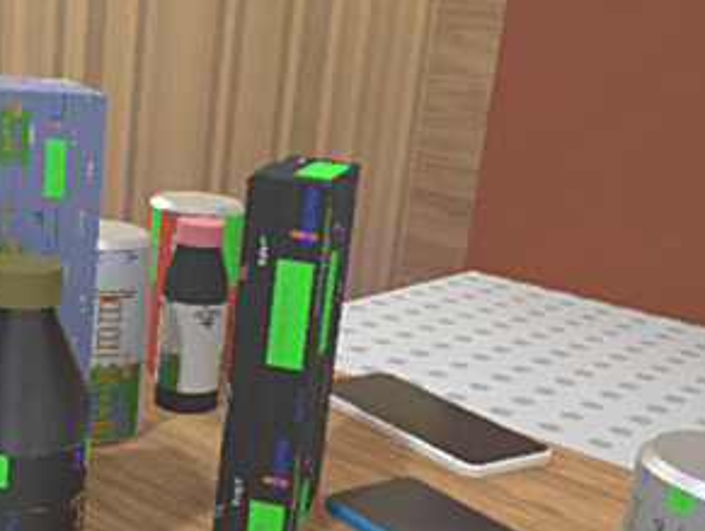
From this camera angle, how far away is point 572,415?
2.636 feet

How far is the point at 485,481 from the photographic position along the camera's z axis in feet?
2.177

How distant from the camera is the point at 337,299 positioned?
57.4 centimetres

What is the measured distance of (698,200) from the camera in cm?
110.3

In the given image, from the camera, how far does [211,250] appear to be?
0.691m
